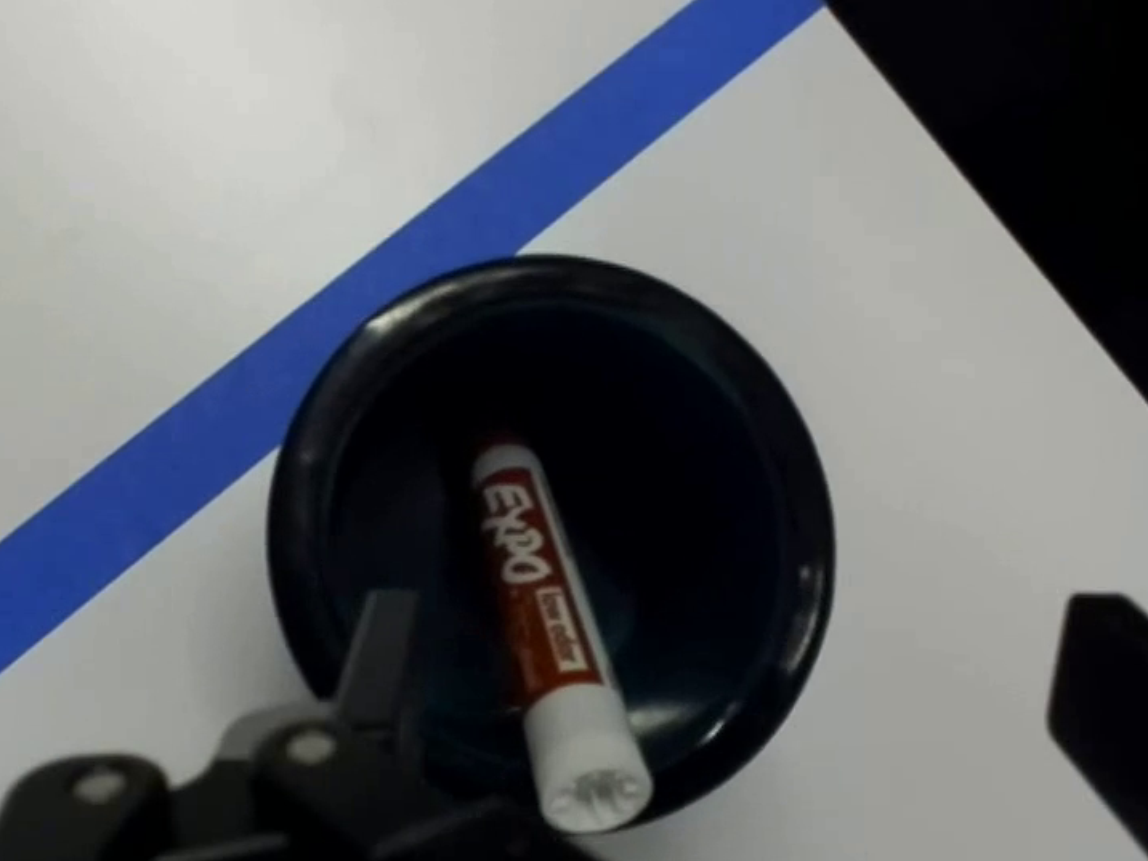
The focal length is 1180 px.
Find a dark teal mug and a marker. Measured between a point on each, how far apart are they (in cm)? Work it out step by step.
Dark teal mug: pixel (808, 560), depth ≈ 21.7 cm
Marker: pixel (550, 626), depth ≈ 21.5 cm
Offset across the image ≈ 4.9 cm
Depth offset = 21.7 − 21.5 = 0.2 cm
Total distance = √(offset across the image² + depth offset²) = √(4.9² + 0.2²) = 4.9 cm
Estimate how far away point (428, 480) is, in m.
0.28
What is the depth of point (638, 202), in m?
0.32
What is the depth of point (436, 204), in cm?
30.9
